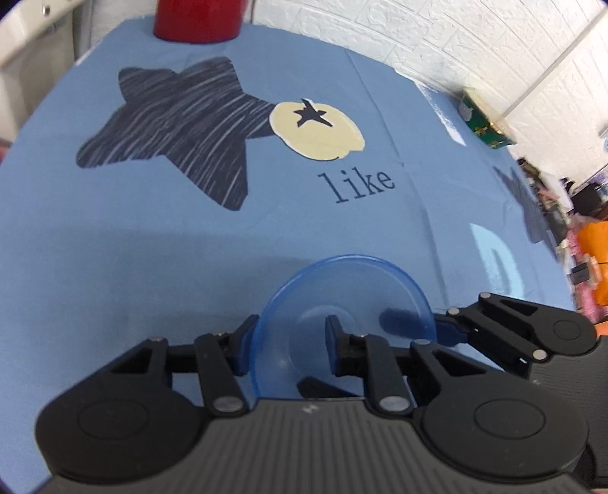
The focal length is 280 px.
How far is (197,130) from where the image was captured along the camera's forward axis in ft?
0.69

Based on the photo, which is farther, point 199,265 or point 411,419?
point 199,265

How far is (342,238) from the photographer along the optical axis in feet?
0.72

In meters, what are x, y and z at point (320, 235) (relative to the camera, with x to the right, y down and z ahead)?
(0.005, -0.013, 0.212)

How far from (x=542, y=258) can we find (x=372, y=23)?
20.33 inches

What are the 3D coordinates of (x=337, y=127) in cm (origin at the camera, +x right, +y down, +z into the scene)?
(2.5, -13.4, 28.3)

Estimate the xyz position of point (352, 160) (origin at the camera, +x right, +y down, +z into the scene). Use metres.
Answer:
(0.038, -0.090, 0.266)

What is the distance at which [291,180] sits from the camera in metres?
0.23

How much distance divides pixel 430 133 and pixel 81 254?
0.44 m

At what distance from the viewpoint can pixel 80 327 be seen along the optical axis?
119 millimetres

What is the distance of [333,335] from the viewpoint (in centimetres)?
12.0

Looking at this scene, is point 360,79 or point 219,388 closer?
point 219,388

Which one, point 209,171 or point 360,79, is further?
point 360,79

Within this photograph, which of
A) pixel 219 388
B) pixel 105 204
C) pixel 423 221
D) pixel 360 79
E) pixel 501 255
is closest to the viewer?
pixel 219 388

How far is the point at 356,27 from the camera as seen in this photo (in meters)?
0.39

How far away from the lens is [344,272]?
148 mm

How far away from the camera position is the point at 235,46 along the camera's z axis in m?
0.30

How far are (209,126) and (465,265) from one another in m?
0.28

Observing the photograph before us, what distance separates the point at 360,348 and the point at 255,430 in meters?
0.06

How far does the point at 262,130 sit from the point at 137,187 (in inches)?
4.83

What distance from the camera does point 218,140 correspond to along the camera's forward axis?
0.704ft

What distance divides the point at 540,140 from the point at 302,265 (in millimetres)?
949

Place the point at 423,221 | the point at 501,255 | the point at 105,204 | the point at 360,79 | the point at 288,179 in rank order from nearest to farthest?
the point at 105,204, the point at 288,179, the point at 423,221, the point at 501,255, the point at 360,79
